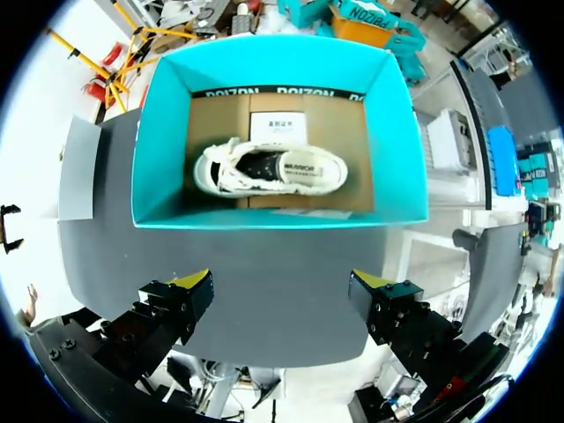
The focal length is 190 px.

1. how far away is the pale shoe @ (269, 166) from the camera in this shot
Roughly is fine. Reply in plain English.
10 in or so.
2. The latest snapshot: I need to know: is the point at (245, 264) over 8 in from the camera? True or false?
true
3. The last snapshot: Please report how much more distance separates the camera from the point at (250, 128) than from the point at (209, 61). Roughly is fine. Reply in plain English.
That's about 4 in.
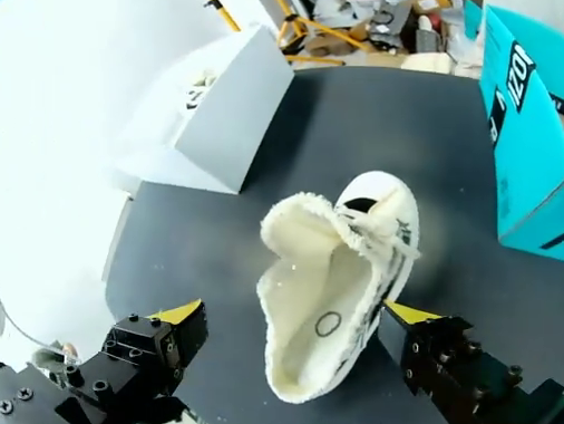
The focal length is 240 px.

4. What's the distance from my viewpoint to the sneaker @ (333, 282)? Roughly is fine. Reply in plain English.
Roughly 7 in.
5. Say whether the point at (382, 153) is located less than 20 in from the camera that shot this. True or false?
true
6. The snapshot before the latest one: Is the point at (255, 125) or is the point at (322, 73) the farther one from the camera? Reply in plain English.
The point at (255, 125) is the farther one.
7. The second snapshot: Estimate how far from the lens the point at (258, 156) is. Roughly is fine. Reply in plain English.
It's 15 in away.
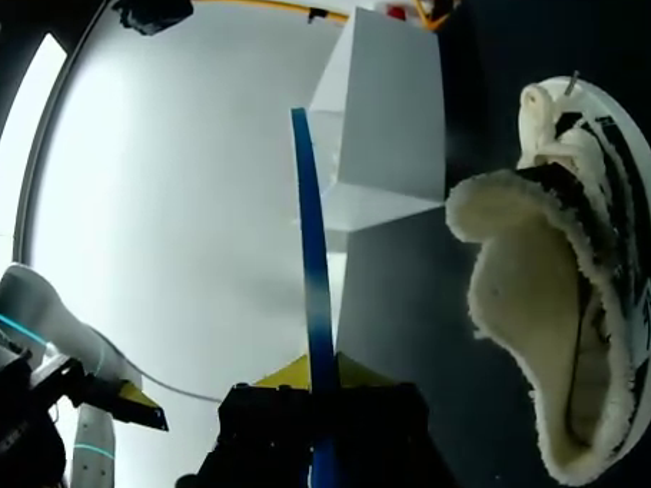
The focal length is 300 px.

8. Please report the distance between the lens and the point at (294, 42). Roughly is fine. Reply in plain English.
Around 63 in.
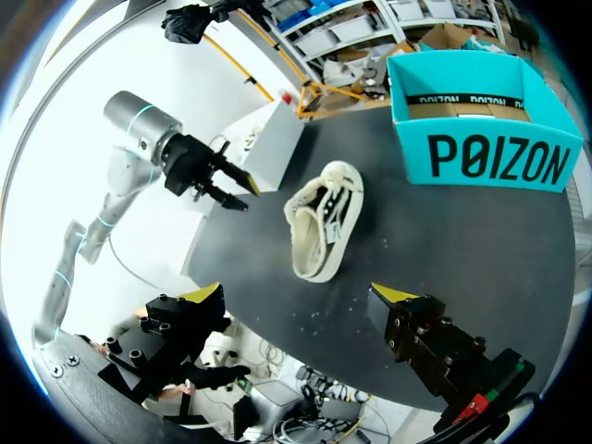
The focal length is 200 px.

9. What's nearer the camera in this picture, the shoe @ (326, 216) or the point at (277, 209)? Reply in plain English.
The nearer one is the shoe @ (326, 216).
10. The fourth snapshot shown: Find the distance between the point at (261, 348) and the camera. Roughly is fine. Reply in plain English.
48 in, roughly.
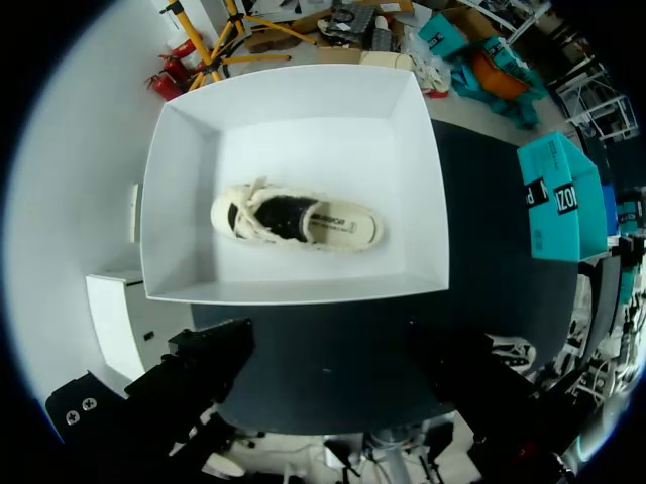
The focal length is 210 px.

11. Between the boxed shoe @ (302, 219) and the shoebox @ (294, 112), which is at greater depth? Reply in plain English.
Farther: the shoebox
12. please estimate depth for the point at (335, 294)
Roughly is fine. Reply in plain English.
9 in from the camera.
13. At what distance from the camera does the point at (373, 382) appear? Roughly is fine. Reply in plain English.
Roughly 14 in.
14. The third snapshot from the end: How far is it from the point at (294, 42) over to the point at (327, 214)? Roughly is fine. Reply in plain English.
Estimated: 65 in.
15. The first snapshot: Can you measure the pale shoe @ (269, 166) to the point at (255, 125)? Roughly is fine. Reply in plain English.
5 in
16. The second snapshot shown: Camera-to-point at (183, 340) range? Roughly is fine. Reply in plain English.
Roughly 3 in from the viewpoint.
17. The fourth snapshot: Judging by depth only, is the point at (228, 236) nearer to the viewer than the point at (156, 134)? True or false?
false
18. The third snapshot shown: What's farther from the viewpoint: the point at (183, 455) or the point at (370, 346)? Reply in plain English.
I think the point at (183, 455).
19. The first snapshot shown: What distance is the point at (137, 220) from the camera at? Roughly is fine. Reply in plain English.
It's roughly 8 in from the lens.
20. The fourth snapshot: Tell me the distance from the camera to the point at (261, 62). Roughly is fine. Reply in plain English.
66 in or so.
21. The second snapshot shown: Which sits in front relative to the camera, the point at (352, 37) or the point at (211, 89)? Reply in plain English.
The point at (211, 89) is closer.
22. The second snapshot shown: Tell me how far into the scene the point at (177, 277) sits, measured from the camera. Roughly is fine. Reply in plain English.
Close to 15 in.
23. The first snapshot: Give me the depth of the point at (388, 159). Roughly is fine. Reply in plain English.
The point at (388, 159) sits about 11 in away.
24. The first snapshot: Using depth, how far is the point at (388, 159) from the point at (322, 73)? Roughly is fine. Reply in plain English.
8 in
